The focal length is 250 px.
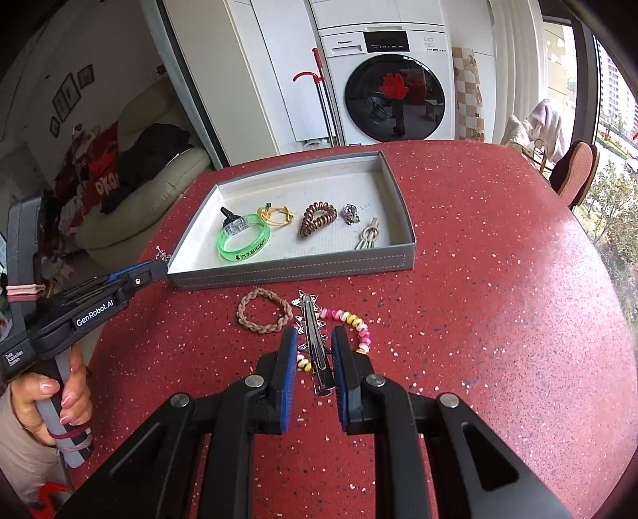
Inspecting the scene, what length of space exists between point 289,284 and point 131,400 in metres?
0.245

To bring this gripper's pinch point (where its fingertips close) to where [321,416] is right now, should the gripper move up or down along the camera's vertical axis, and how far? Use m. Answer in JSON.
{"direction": "down", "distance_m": 0.075}

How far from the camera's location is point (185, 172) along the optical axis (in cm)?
89.3

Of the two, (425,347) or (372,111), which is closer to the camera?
(425,347)

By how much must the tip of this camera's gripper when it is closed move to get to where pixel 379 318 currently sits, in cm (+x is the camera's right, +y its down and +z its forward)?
(5.8, 0.4, 8.2)

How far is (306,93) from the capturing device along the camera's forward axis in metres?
0.995

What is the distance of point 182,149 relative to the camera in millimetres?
1065

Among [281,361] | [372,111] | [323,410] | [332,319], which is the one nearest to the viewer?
[281,361]

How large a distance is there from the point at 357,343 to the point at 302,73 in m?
1.024

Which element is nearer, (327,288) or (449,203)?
(327,288)

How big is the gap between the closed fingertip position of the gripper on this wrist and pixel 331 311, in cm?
9.1

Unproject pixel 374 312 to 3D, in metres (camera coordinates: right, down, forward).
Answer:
(0.056, 0.036, 0.216)

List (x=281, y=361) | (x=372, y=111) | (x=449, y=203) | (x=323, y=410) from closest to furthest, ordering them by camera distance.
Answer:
(x=281, y=361) < (x=323, y=410) < (x=449, y=203) < (x=372, y=111)

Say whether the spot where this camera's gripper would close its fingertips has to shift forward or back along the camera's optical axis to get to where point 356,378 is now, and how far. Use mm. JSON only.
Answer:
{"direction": "back", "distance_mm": 54}

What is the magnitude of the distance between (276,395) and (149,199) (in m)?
1.084

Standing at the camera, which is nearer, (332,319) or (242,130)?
(332,319)

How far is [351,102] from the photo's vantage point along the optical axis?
3.181 feet

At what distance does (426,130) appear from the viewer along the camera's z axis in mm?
998

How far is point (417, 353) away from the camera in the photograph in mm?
182

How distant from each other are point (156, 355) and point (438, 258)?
13.33 inches

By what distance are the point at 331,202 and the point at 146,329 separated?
1.017 feet

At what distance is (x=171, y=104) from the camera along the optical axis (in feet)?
3.409

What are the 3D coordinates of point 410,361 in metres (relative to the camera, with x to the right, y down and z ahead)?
(0.080, 0.072, 0.179)

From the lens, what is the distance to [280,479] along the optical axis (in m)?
0.139

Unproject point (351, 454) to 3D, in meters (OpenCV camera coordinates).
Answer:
(0.029, 0.134, 0.143)

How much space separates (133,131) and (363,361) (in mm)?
1874

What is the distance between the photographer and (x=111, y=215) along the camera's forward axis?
0.917 metres
